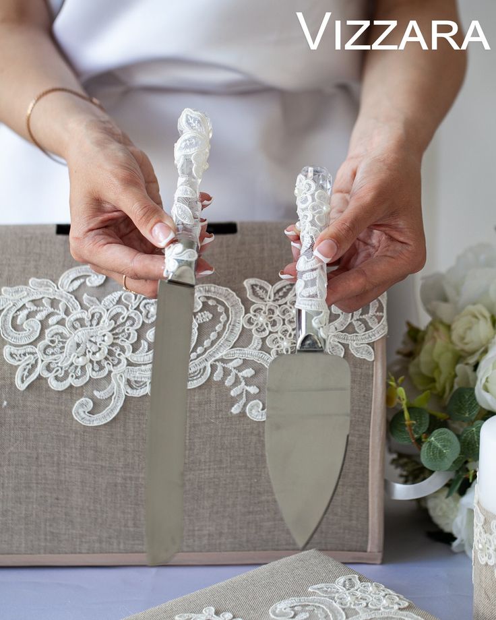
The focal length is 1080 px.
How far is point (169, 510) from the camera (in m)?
0.578
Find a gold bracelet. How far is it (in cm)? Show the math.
Pixel: (44, 95)
Edge pixels: (30, 138), (77, 91)
Span in pixels = sqrt((77 - 30)**2 + (138 - 91)**2) = 66 px
Physical span ~ 5.2 cm
Depth = focal length * physical span / span in pixels = 1080 * 5.2 / 66 = 85.1 cm
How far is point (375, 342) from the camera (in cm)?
78.4
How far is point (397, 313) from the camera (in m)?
0.935
